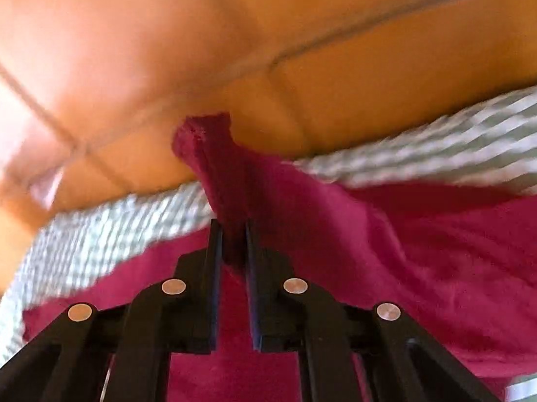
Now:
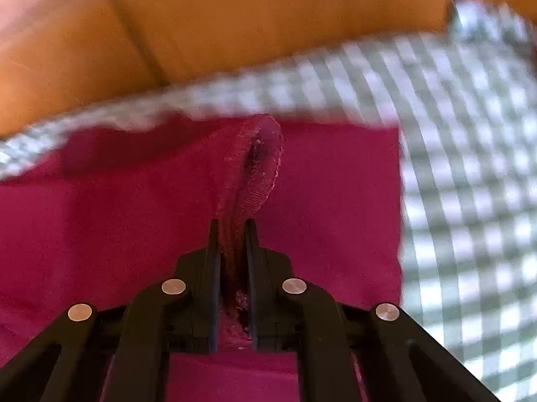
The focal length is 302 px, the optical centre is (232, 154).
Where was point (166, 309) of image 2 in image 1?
on the gripper
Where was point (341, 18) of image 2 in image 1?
[462, 83]
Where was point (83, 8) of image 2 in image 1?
[235, 84]
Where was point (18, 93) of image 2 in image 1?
[161, 155]
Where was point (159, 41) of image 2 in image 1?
[308, 113]
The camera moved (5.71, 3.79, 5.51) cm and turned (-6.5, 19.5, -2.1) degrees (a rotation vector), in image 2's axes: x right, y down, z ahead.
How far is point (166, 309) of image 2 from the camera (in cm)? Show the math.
Match in image 1: it moves with the camera, so can't triangulate
Depth by eye ≈ 6.7 cm
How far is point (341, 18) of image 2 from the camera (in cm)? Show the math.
Match in image 1: (462, 83)
Lens distortion: too large to triangulate
Depth by eye ≈ 30.5 cm
